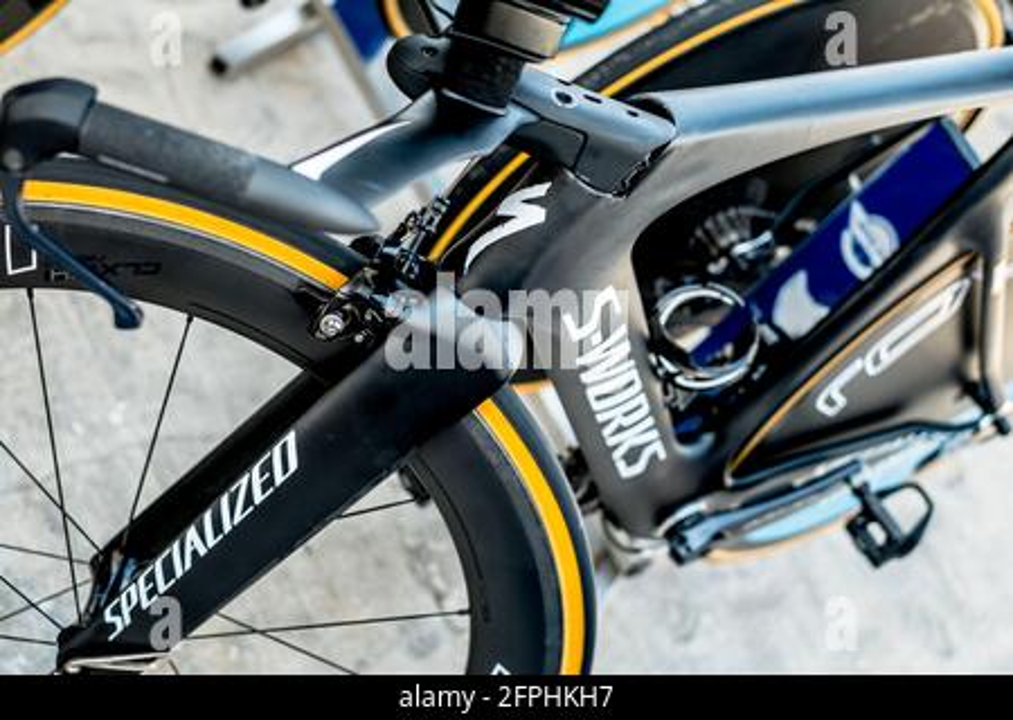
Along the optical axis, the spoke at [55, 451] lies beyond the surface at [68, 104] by 0.5 m.
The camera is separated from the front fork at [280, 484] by 1.3 m.
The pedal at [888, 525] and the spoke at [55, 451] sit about 0.7 m from each other.
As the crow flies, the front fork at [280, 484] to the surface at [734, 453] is 0.4 m.
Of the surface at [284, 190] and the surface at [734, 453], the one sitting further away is the surface at [734, 453].
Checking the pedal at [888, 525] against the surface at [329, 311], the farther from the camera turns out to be the pedal at [888, 525].
